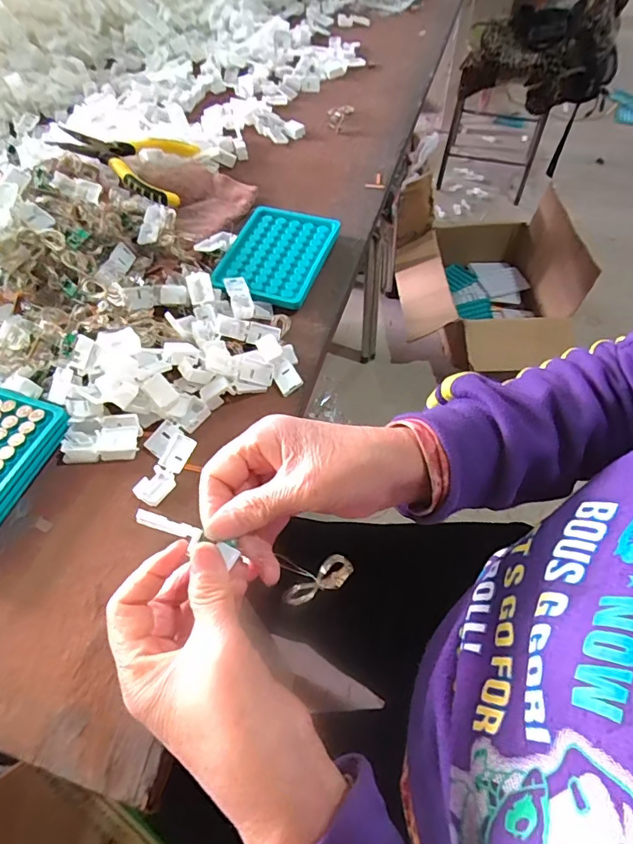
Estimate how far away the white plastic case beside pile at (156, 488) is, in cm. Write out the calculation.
Edges: (169, 471), (140, 502)
True size ≈ 3.1 cm
Apparent size = √((169 − 140)² + (502 − 471)²) = 42 px
Focal length ≈ 490 px
Depth = focal length × true size / apparent size = 490 × 3.1 / 42 = 36.2 cm
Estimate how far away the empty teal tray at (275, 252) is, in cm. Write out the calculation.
Edges: (213, 284), (340, 224)
True size ≈ 14.4 cm
Apparent size = √((340 − 213)² + (284 − 224)²) = 140 px
Depth = focal length × true size / apparent size = 490 × 14.4 / 140 = 50.4 cm
